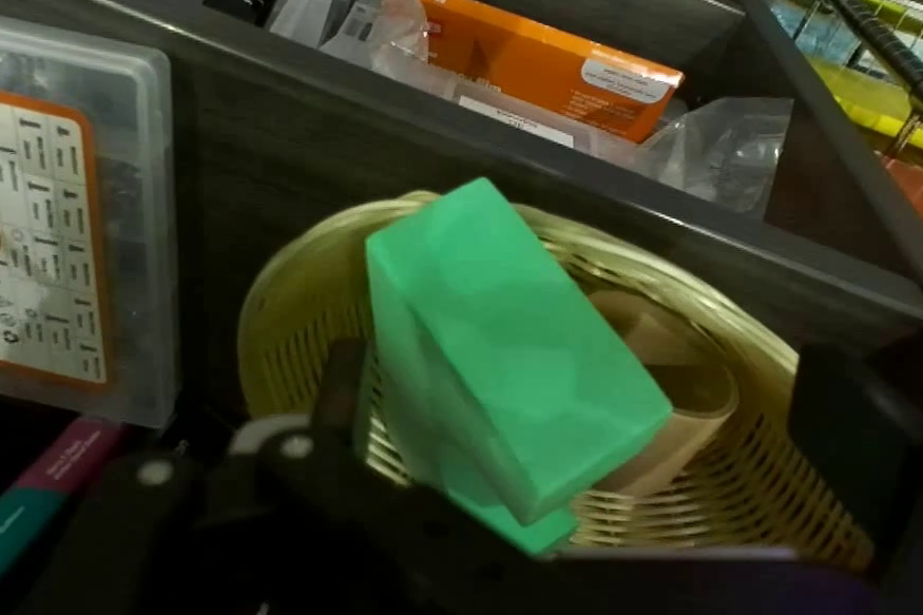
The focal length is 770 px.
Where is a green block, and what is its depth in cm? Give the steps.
Pixel: (526, 403)
Endpoints: (375, 233), (583, 489)
Size in pixels = √((583 - 375)² + (489 - 233)²) = 330 px
True size ≈ 7.7 cm
Depth = focal length × true size / size in pixels = 770 × 7.7 / 330 = 18.0 cm
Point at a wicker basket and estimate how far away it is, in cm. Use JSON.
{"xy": [747, 498], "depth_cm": 31.0}
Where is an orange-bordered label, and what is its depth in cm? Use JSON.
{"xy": [11, 141], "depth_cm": 27.2}
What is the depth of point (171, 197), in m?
0.289
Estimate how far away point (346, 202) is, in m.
0.295
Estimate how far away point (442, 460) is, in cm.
21.5
